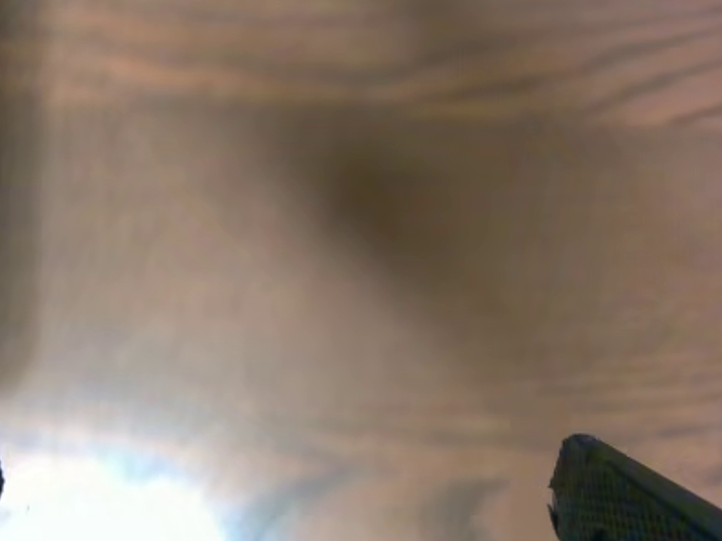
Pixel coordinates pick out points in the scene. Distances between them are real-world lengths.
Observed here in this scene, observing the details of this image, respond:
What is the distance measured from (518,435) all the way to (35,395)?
231mm

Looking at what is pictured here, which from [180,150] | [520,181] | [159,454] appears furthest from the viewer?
[520,181]

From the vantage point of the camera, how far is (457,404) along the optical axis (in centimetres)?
29.7

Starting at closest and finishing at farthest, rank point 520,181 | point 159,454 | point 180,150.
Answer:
1. point 159,454
2. point 180,150
3. point 520,181

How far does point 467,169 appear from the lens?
314 millimetres

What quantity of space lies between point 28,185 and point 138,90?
74 millimetres

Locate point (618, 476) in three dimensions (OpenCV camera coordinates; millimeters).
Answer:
(34, 27, 85)

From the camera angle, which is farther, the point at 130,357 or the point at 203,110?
the point at 203,110

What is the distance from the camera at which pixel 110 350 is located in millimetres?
271

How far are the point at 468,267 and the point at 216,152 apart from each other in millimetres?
139

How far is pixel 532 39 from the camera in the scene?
1.087 ft

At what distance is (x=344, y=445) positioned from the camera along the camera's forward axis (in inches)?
11.20

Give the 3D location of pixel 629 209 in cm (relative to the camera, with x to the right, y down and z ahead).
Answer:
(13.5, -3.2, 32.6)

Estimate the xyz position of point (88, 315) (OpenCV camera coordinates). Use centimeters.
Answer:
(-13.2, 2.2, 27.1)

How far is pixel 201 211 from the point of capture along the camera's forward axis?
28.8cm

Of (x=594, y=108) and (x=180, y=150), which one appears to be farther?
(x=594, y=108)

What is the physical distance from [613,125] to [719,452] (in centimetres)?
16.9

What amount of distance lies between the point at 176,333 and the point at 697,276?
0.861 ft

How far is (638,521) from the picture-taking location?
3.18 inches

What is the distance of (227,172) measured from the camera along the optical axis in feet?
0.960

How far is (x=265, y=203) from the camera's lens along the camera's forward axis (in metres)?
0.294

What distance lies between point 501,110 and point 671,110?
92 mm

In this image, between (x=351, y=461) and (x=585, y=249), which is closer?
(x=351, y=461)
